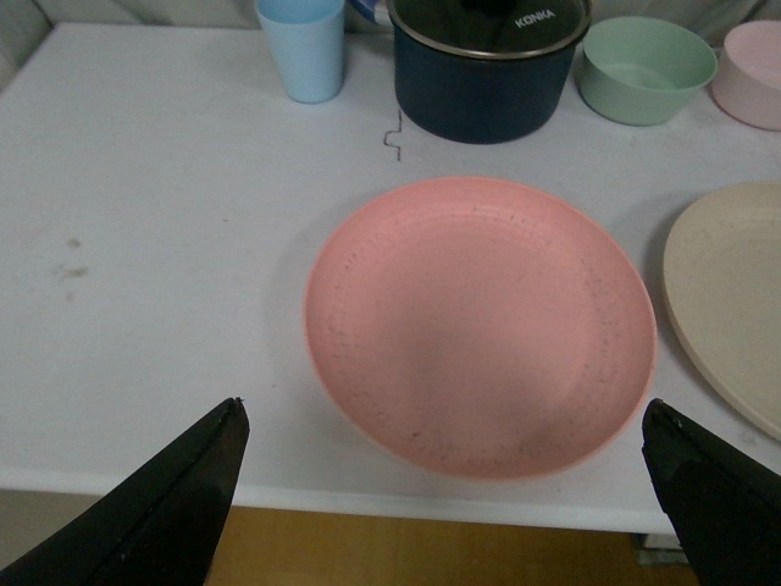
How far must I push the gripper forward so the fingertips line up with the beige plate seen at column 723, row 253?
I'd say 0.256 meters.
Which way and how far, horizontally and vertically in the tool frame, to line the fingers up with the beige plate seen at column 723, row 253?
Move the gripper 0.243 meters right and 0.082 meters down.
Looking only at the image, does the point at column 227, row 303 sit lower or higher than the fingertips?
In the image, the point at column 227, row 303 appears higher than the fingertips.
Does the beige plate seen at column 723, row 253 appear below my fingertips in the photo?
No.
